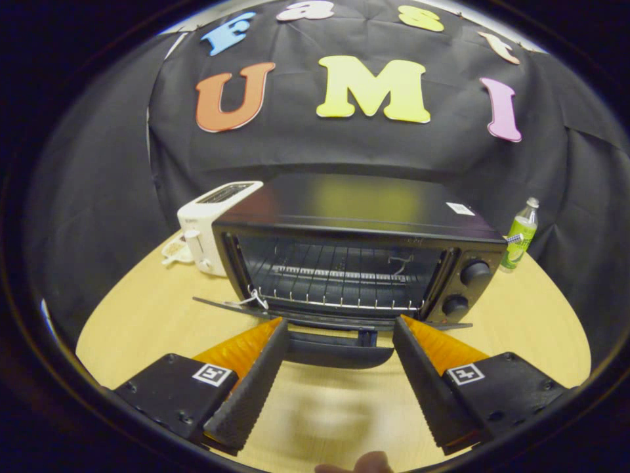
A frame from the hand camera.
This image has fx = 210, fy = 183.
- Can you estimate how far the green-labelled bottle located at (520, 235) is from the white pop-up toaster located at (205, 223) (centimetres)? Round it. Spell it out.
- fifty-four centimetres
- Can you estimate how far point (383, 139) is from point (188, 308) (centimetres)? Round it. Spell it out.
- sixty-six centimetres
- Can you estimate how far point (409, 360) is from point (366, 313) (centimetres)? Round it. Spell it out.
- sixteen centimetres
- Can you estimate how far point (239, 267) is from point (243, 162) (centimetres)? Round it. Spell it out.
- forty-eight centimetres
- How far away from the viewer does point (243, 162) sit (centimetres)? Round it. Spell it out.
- sixty centimetres
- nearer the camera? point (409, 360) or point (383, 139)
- point (409, 360)
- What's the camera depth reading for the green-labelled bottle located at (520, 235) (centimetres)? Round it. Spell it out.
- twenty-four centimetres
